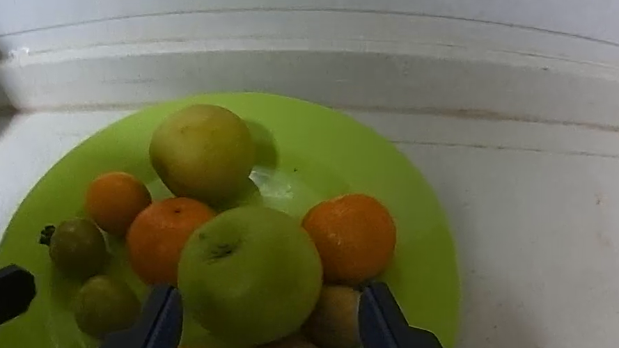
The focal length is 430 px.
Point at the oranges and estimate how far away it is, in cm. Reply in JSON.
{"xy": [350, 236], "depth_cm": 16.0}
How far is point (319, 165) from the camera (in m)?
0.220
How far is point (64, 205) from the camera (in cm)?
20.9
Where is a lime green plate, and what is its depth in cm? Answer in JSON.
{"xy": [416, 185], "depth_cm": 19.7}
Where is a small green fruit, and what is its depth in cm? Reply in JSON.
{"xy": [105, 302], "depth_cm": 15.7}
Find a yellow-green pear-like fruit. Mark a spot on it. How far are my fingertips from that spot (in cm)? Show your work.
Where the fingertips would meet: at (273, 294), depth ≈ 12.9 cm
Yellow-green pear-like fruit: at (203, 151), depth ≈ 18.7 cm
Forward = object depth - fingertip depth = 18.7 - 12.9 = 5.8 cm
Right of the fingertips ≈ -3.0 cm
Down from the fingertips ≈ -4.8 cm
Distance = √(forward² + right² + down²) = √(5.8² + (-3.0)² + (-4.8)²) = 8.1 cm
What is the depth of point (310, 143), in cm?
22.7
